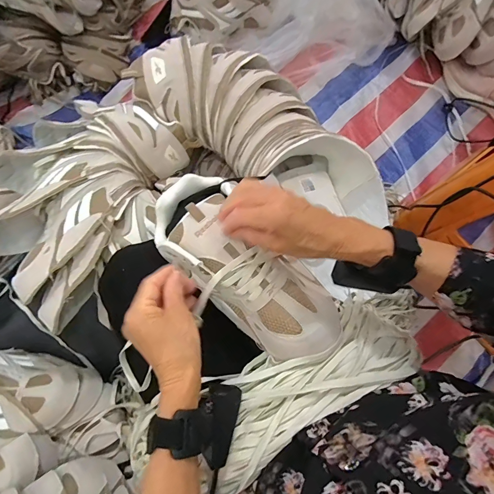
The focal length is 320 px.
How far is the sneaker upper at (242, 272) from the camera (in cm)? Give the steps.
Edge pixels: (171, 184), (314, 355)
Physical span ≈ 26.9 cm
Span in the image = √((314 − 171)² + (355 − 184)²) = 223 px
Distance from the camera = focal length × physical span / span in the image = 320 × 26.9 / 223 = 38.6 cm
